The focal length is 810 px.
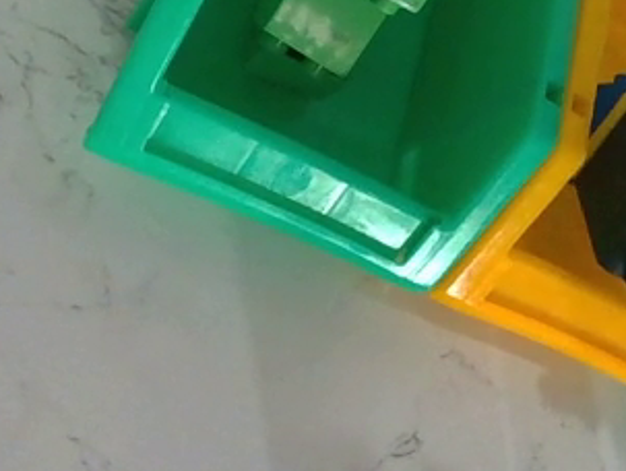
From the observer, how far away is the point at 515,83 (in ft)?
0.818

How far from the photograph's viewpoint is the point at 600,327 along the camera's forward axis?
0.952 feet

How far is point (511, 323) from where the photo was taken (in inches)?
11.09

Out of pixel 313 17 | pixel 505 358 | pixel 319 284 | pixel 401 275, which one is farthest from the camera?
pixel 505 358

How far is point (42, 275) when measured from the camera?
0.241 metres

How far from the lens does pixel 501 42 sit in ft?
0.872

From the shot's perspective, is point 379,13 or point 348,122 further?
point 348,122

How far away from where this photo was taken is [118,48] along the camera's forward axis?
26.3 centimetres

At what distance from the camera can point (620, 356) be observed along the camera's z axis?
0.978ft

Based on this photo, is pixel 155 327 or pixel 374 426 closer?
pixel 155 327

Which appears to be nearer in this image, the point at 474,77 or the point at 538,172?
the point at 538,172

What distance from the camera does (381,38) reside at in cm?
30.9

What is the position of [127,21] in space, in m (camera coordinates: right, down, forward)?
(-0.063, -0.072, 0.264)

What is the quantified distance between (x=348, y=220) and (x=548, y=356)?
124 mm

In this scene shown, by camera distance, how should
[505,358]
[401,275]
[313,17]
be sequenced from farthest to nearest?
[505,358], [401,275], [313,17]

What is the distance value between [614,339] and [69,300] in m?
0.187

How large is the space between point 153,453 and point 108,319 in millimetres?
43

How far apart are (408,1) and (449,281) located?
0.090m

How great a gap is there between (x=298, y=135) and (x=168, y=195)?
0.172ft

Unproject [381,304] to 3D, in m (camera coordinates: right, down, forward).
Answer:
(0.024, 0.024, 0.296)

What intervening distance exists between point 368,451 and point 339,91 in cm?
12.7

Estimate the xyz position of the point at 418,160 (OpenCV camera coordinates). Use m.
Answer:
(0.036, -0.027, 0.283)

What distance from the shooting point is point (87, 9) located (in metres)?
0.260
